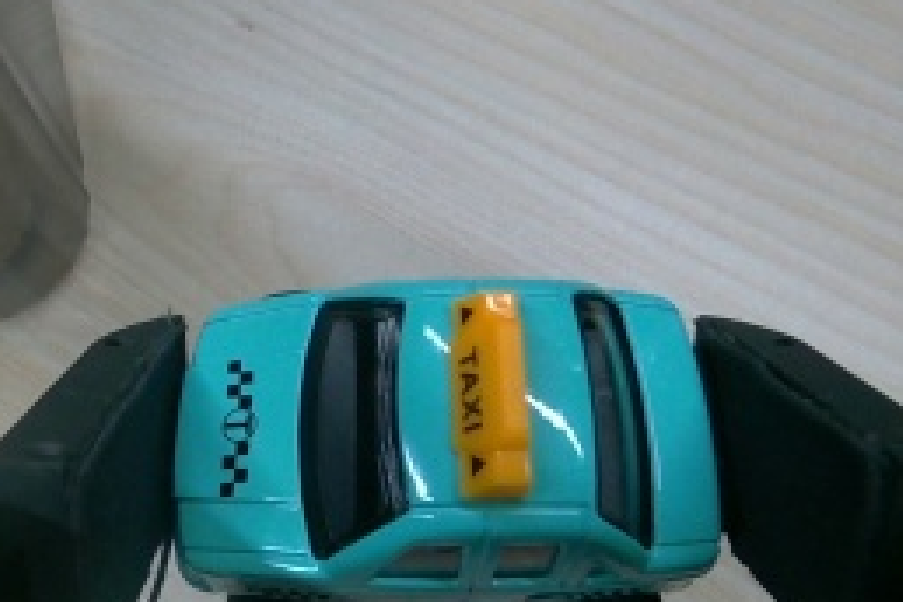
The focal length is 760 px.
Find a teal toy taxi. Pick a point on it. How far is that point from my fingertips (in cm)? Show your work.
Where the fingertips would meet: pixel (433, 358), depth ≈ 11.2 cm
Teal toy taxi: pixel (442, 453), depth ≈ 6.9 cm
Ahead = object depth - fingertip depth = 6.9 - 11.2 = -4.3 cm
Right of the fingertips ≈ -0.3 cm
Down from the fingertips ≈ 0.6 cm
Straight-line distance = √(ahead² + right² + down²) = √((-4.3)² + (-0.3)² + 0.6²) = 4.4 cm
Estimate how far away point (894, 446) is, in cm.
6.2
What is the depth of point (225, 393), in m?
0.08
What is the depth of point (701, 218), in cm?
20.2
